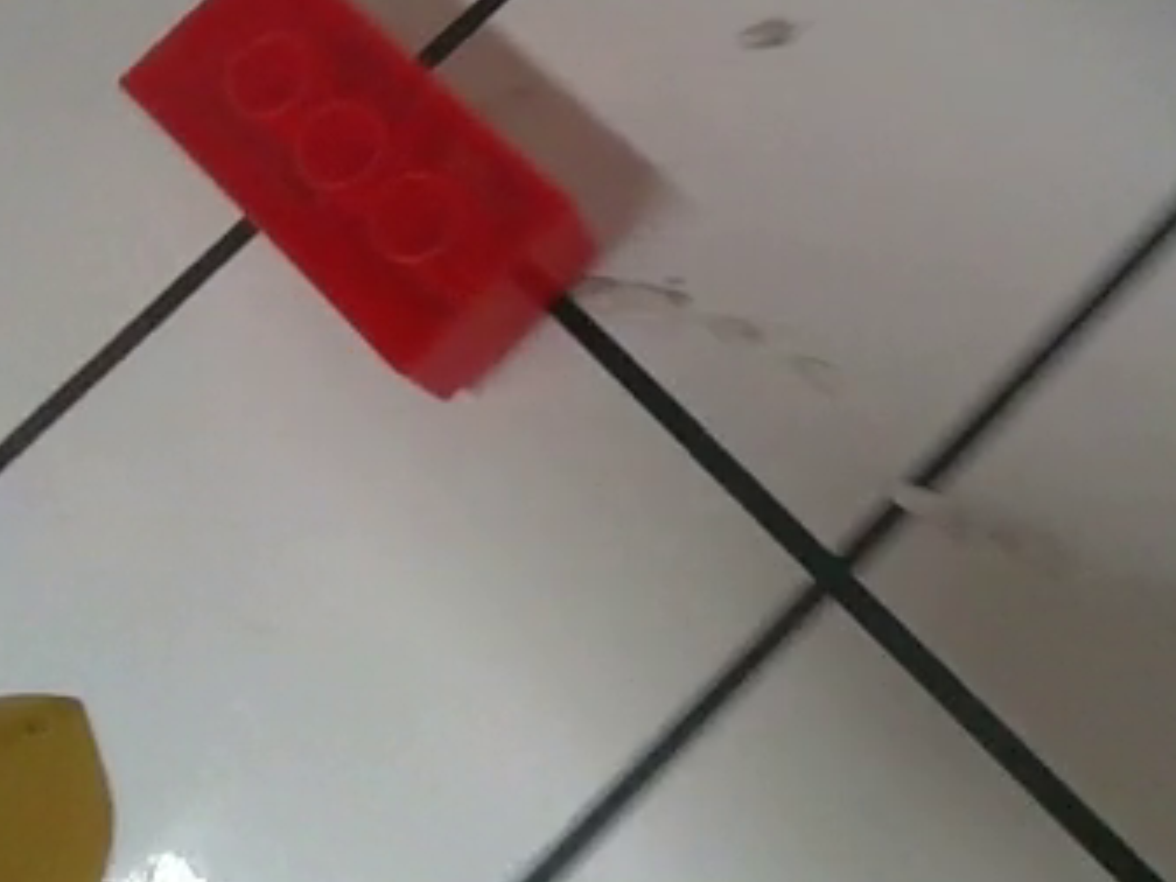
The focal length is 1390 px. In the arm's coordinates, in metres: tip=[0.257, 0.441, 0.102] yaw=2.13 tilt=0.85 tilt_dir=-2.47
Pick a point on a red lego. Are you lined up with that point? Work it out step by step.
Red lego: pixel (397, 201)
Spot straight below the gripper: (803, 777)
Offset right in the image ≈ -0.050 m
Offset up in the image ≈ 0.071 m
Image right, in the arm's axes = (cos(yaw), sin(yaw)) = (cos(2.13), sin(2.13)) = (-0.531, 0.848)
Image up, in the arm's axes = (-sin(yaw), cos(yaw)) = (-0.848, -0.531)
Move = offset right × image right + offset up × image up = -0.050 × (-0.531, 0.848) + 0.071 × (-0.848, -0.531) = (-0.034, -0.080) m
Goal = tip + move = (0.257, 0.441) + (-0.034, -0.080) = (0.223, 0.361) m
Distance to move = √((-0.034)² + (-0.080)²) = 0.087 m
Lined up (within 0.02 m)? 0.087 ≥ 0.02, so no
